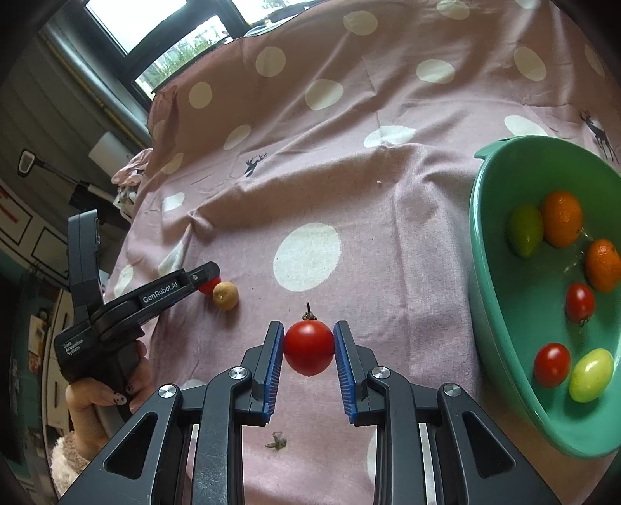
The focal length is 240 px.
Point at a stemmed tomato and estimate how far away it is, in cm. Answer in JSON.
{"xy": [309, 348], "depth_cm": 11.5}
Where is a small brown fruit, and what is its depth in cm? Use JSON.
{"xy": [225, 295], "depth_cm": 21.4}
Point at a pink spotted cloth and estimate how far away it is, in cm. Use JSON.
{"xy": [349, 163], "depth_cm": 21.6}
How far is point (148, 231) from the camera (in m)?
0.395
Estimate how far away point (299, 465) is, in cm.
12.9
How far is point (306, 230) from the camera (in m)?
0.236
